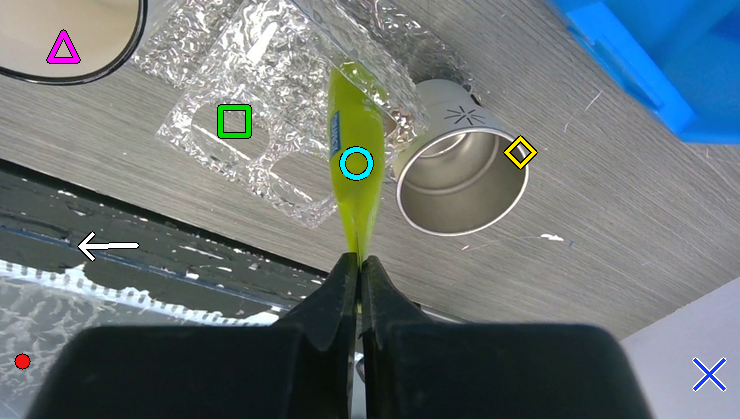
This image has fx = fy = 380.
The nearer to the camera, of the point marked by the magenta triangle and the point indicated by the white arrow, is the point marked by the magenta triangle.
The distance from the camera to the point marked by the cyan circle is 15.2 centimetres.
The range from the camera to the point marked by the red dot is 43.3 centimetres.
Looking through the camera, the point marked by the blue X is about 48.0 centimetres away.
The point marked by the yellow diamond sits 21.0 centimetres from the camera.
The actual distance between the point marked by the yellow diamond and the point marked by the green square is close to 18.9 centimetres.
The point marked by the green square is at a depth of 26.8 centimetres.
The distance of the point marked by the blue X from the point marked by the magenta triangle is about 69.4 centimetres.
